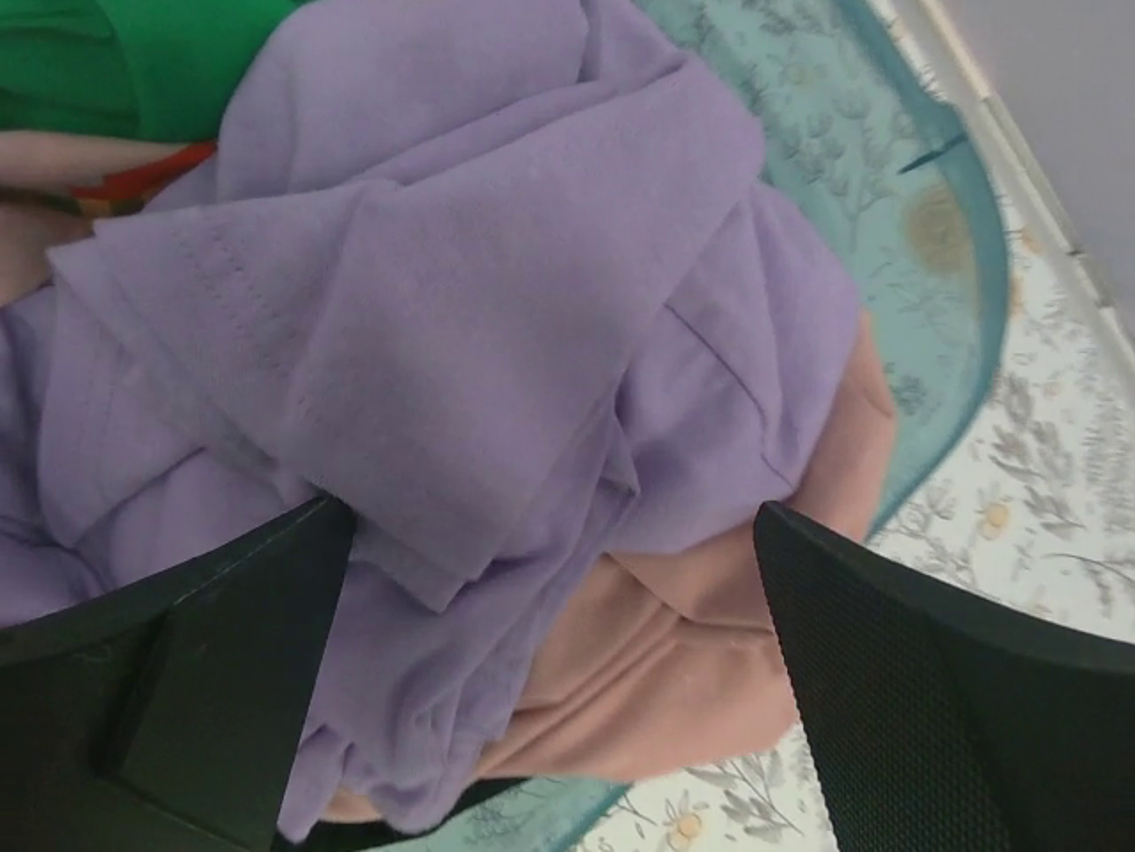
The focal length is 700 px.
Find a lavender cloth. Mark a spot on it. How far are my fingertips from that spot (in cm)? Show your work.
Where the fingertips would meet: pixel (547, 516), depth ≈ 14.9 cm
Lavender cloth: pixel (479, 288), depth ≈ 13.3 cm
Ahead = object depth − fingertip depth = 13.3 − 14.9 = -1.6 cm
Right of the fingertips ≈ -1.3 cm
Down from the fingertips ≈ -4.5 cm
Total distance = √(ahead² + right² + down²) = √((-1.6)² + (-1.3)² + (-4.5)²) = 4.9 cm
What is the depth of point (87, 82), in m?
0.134
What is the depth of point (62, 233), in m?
0.154
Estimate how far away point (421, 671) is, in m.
0.152
